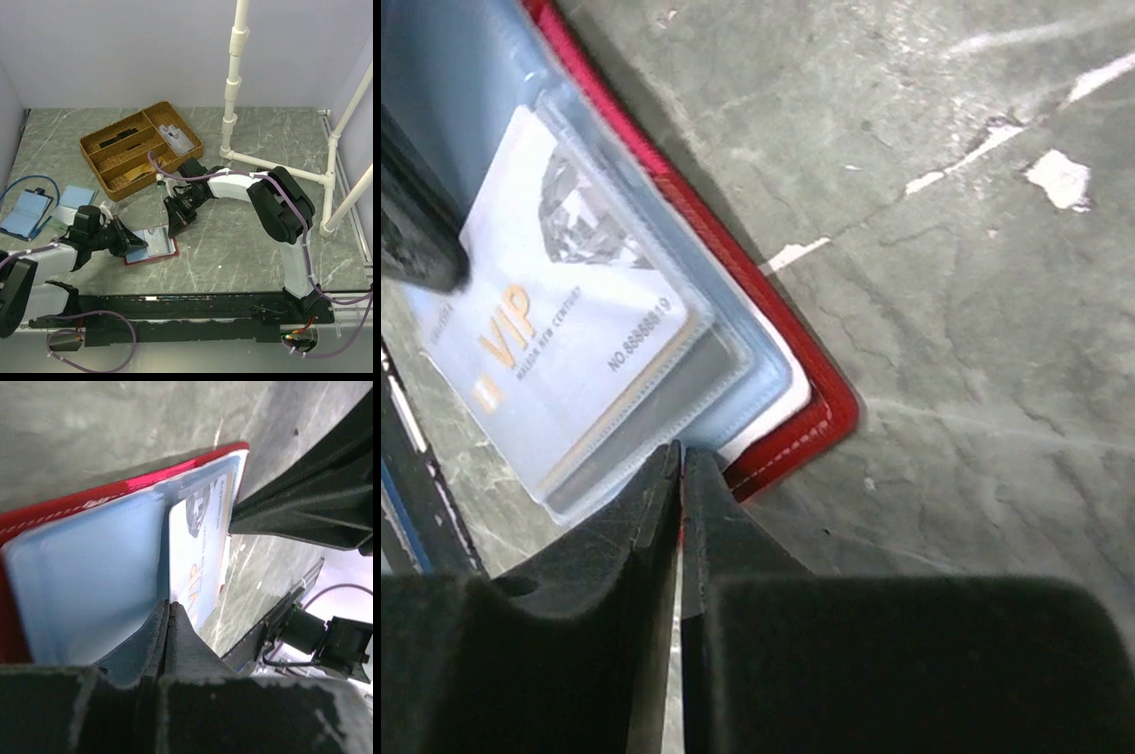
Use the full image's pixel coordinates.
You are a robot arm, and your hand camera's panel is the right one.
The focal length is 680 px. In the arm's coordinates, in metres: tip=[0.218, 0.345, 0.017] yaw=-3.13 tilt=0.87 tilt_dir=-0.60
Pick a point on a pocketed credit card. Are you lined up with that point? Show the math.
Pocketed credit card: at (565, 338)
Spot straight below the gripper: (704, 447)
Error right in the picture ≈ -0.032 m
Error up in the picture ≈ 0.021 m
Picture right, in the arm's axes = (cos(yaw), sin(yaw)) = (cos(-3.13), sin(-3.13)) = (-1.000, -0.012)
Picture up, in the arm's axes = (-sin(yaw), cos(yaw)) = (0.012, -1.000)
Move = error right × picture right + error up × picture up = -0.032 × (-1.000, -0.012) + 0.021 × (0.012, -1.000) = (0.032, -0.021) m
Goal = tip + move = (0.218, 0.345) + (0.032, -0.021) = (0.250, 0.324) m
Length of the move = √(0.032² + (-0.021)²) = 0.038 m
Lined up (within 0.02 m)? 0.038 ≥ 0.02, so no
